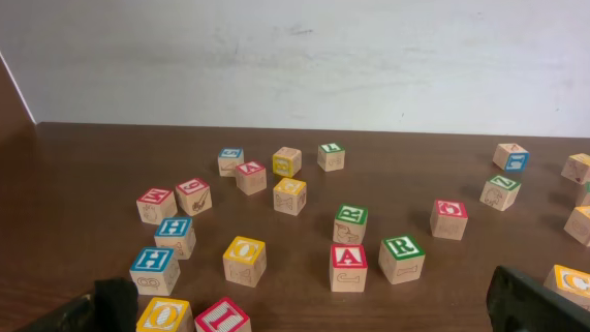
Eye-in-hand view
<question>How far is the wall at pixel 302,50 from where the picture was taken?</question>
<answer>22.1 inches</answer>
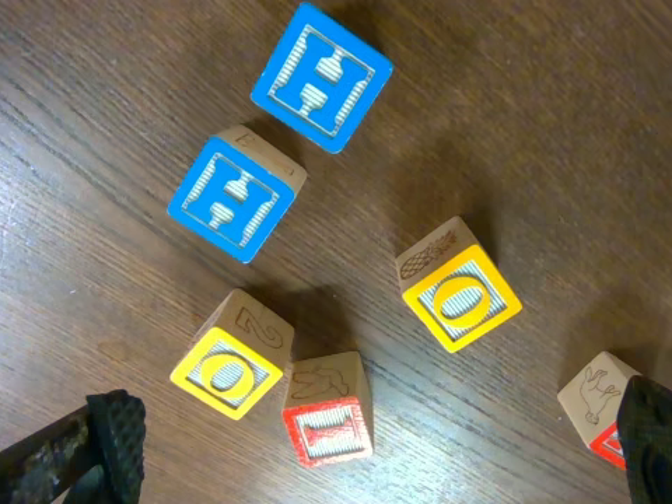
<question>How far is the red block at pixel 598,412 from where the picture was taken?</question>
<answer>6.8 inches</answer>
